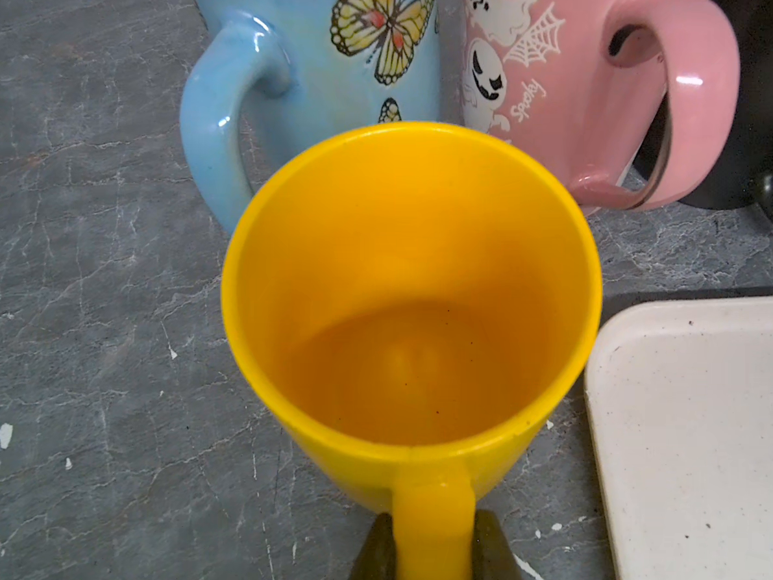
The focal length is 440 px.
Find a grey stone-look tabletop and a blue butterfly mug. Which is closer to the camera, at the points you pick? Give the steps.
Grey stone-look tabletop: pixel (16, 331), depth ≈ 20.5 cm
Blue butterfly mug: pixel (328, 41), depth ≈ 13.2 cm
Comparison: 13.2 < 20.5
Closer: blue butterfly mug
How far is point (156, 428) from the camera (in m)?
0.18
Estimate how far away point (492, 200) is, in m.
0.12
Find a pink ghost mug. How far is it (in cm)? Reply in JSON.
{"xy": [543, 49], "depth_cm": 13.8}
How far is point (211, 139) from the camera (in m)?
0.12
